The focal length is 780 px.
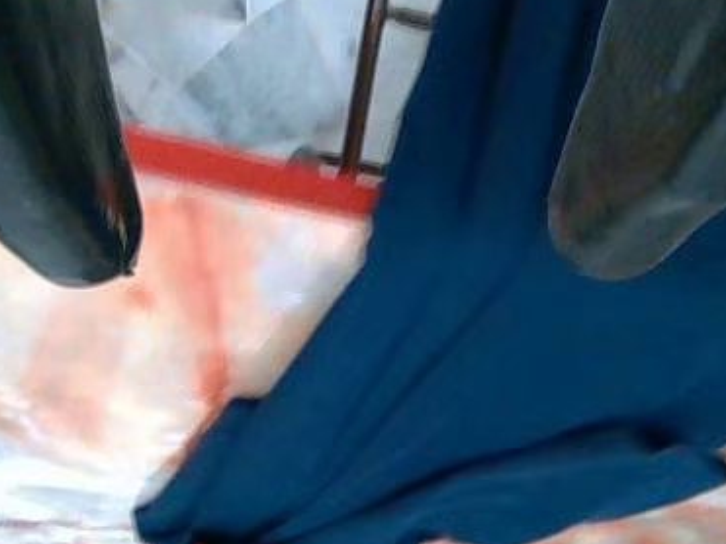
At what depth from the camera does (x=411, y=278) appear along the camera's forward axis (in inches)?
9.22

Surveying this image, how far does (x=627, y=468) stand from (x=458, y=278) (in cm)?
13.0

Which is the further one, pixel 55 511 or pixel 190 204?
pixel 55 511

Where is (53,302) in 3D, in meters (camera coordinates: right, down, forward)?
(-0.096, 0.009, 0.237)

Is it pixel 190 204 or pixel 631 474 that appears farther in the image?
pixel 631 474

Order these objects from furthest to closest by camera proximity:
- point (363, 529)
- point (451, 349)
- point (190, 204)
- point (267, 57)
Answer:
1. point (267, 57)
2. point (363, 529)
3. point (451, 349)
4. point (190, 204)

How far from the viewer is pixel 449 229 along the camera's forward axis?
229 mm

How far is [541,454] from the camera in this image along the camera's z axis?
30.6 cm

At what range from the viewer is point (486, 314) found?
0.822 ft

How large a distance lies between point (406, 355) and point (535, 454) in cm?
8.3

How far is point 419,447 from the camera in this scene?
303 mm

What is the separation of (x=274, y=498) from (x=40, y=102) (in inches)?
11.35

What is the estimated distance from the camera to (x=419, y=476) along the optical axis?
1.051 ft

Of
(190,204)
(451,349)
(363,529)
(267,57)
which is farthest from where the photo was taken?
(267,57)

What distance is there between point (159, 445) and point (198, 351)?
0.078 metres

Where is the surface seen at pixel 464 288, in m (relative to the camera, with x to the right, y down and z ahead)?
(0.031, 0.005, 0.240)

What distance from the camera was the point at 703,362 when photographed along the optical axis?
0.269 m

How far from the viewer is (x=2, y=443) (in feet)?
1.054

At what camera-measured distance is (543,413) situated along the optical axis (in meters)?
0.289

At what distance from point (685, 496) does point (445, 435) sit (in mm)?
125

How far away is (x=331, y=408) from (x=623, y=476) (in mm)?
128

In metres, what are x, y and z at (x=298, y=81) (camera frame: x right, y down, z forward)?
(-0.095, -0.276, 1.140)

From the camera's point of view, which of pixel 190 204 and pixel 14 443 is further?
pixel 14 443
